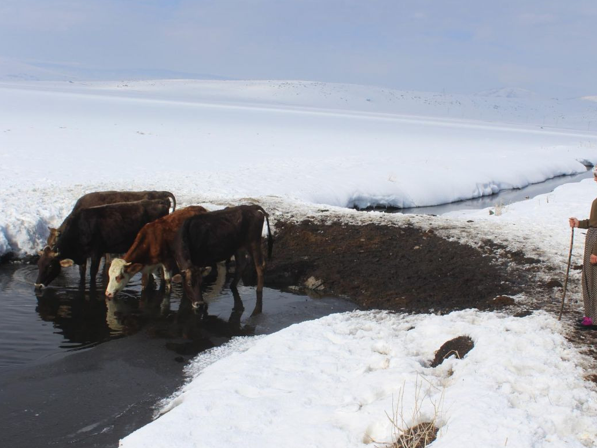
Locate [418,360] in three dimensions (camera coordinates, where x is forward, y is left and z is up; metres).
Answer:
(6.99, -1.40, -1.58)

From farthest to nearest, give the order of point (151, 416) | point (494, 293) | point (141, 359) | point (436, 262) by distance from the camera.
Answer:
point (436, 262)
point (494, 293)
point (141, 359)
point (151, 416)

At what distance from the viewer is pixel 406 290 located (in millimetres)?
10397

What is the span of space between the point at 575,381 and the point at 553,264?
5.61 meters

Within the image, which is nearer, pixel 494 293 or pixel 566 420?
pixel 566 420

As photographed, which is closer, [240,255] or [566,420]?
[566,420]

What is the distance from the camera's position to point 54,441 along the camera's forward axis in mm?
5848

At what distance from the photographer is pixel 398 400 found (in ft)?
18.4

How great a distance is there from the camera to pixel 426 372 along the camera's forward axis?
6.48 meters

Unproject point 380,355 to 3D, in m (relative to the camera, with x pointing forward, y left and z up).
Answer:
(7.04, -0.96, -1.54)

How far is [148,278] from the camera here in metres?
11.0

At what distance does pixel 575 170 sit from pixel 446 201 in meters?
18.0

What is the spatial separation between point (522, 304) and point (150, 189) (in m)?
12.2

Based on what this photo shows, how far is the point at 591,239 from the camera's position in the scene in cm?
780

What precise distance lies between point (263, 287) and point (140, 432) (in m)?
5.88

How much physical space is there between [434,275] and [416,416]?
225 inches

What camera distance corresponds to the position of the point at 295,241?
13.5m

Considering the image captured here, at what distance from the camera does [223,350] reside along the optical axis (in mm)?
8119

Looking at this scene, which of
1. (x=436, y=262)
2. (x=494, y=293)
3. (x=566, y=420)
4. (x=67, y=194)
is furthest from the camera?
(x=67, y=194)

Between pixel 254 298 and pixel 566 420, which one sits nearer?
pixel 566 420

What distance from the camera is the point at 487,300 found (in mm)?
9471

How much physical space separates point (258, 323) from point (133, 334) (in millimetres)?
1861

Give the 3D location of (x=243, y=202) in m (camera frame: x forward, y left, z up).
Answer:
(15.97, 1.44, 0.57)
